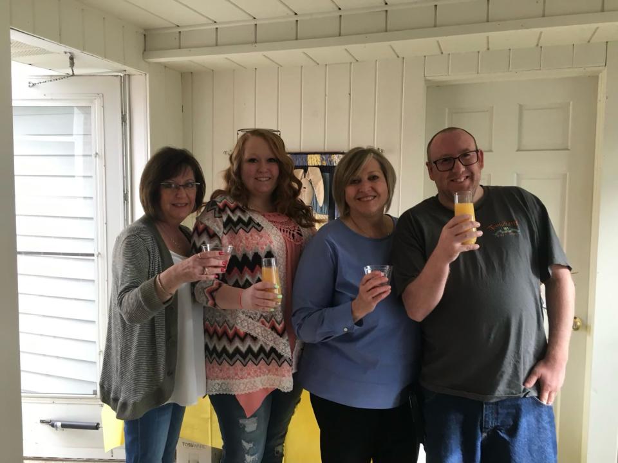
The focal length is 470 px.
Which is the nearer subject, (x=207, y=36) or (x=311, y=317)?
(x=311, y=317)

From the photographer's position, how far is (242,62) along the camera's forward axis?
290 cm

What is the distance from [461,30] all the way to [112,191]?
220 cm

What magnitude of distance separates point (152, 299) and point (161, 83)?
6.27 feet

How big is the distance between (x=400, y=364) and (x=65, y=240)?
7.85ft

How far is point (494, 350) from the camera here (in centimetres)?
145

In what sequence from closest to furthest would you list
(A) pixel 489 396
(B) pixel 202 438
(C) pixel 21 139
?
(A) pixel 489 396, (B) pixel 202 438, (C) pixel 21 139

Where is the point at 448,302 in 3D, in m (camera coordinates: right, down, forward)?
(0.44, 0.23, 1.49)

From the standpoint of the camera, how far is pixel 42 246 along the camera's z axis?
3055 mm

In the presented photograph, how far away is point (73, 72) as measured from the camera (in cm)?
278

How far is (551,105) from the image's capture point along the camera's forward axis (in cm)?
266

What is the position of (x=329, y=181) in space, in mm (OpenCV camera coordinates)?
(131, -312, 2932)

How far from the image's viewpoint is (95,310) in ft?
9.89

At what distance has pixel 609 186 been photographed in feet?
8.05

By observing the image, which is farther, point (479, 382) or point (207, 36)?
point (207, 36)

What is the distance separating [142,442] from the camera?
5.62ft

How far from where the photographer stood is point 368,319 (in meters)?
1.57

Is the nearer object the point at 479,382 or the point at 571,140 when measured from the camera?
the point at 479,382

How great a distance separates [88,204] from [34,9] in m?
1.19

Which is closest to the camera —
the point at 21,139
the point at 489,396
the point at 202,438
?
the point at 489,396

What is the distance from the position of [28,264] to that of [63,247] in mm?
290

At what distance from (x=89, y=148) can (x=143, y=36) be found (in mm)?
764

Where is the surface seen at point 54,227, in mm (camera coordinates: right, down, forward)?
(-1645, -27, 3029)
